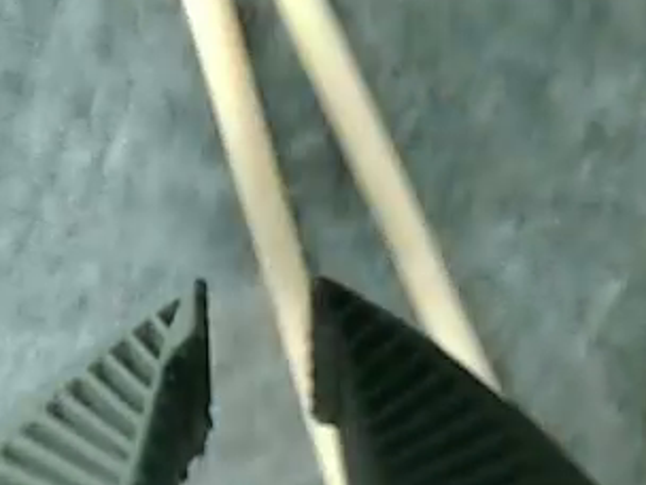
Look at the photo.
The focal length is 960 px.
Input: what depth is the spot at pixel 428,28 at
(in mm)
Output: 124 millimeters
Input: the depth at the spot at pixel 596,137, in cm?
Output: 13.2 centimeters
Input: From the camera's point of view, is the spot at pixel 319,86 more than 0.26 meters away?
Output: nope
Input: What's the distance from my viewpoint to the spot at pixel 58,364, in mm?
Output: 139 millimeters
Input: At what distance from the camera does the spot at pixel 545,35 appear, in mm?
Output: 125 millimeters
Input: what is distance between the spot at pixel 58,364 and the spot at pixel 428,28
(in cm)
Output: 7.1 centimeters
